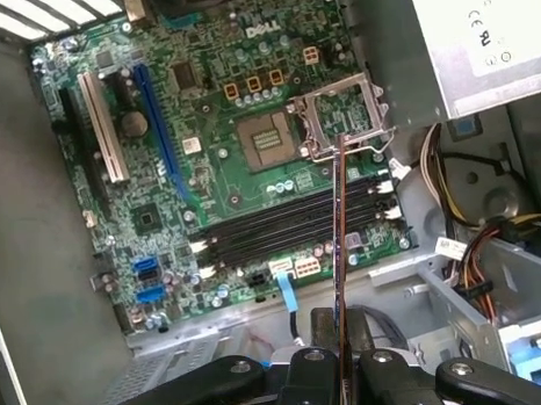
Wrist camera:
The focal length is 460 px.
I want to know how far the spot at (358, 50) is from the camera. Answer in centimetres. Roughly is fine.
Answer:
35 cm.
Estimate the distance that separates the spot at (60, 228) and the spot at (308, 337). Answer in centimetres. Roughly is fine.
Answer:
21 cm.
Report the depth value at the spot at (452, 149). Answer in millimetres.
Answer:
362 mm.
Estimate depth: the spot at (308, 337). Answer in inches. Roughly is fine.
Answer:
15 in.
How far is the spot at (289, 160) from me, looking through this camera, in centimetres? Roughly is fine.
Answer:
36 cm.
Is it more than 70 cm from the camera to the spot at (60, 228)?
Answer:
No.
